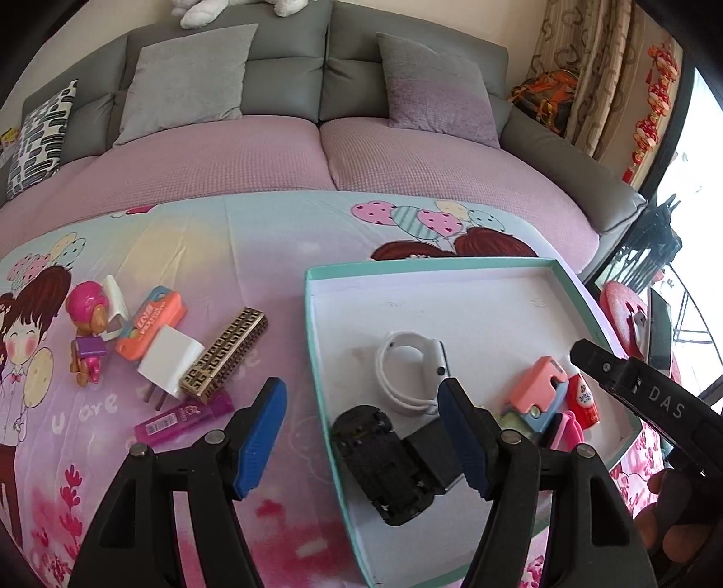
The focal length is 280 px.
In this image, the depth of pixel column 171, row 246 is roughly 24.0 cm.
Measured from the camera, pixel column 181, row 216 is 27.2 cm away.
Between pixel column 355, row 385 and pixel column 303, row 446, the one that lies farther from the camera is pixel column 355, row 385.
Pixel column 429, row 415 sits 17.7 cm from the camera.
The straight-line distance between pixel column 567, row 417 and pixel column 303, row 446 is 19.9 cm.
